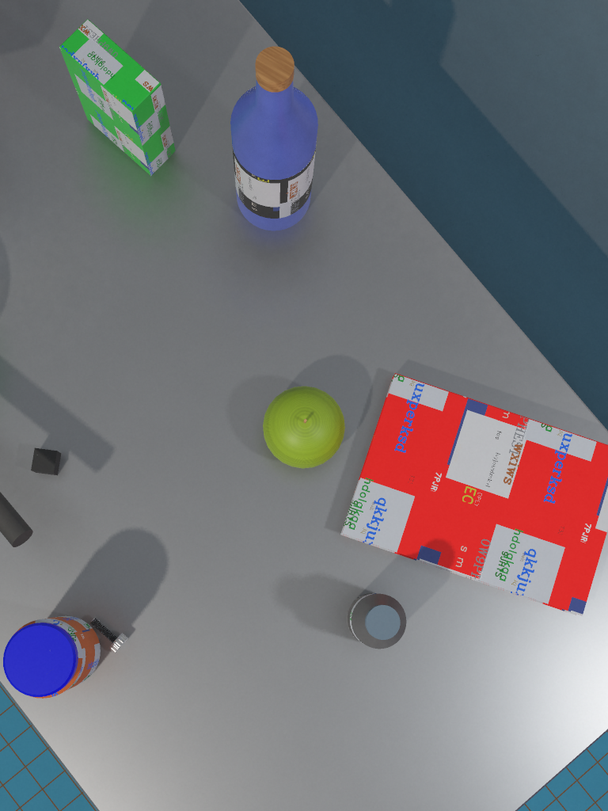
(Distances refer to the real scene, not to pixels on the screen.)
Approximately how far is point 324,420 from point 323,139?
311mm

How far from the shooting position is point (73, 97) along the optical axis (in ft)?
3.930

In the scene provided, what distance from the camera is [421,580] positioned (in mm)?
1132

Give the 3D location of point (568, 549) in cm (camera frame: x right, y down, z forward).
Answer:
(25.4, 13.8, 111.6)

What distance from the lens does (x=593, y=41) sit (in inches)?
43.02

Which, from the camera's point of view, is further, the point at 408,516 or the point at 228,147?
the point at 228,147

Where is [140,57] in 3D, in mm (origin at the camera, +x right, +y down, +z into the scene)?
(-170, -362, 1207)

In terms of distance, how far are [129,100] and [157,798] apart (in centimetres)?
64.5

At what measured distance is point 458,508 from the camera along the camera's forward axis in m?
1.119

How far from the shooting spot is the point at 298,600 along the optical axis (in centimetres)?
112.6

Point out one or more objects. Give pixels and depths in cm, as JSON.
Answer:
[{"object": "bolt", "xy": [110, 635], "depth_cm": 110.3}, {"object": "cube", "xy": [46, 461], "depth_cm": 111.7}]

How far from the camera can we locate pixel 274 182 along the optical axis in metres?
1.040

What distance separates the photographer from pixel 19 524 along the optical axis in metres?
1.008

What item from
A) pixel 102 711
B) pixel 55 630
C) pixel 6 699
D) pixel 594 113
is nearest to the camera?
pixel 55 630

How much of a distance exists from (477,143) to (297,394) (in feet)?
1.808

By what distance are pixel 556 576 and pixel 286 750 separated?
0.307 meters

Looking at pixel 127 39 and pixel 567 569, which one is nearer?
pixel 567 569

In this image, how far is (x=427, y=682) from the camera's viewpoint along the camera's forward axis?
1.117 meters
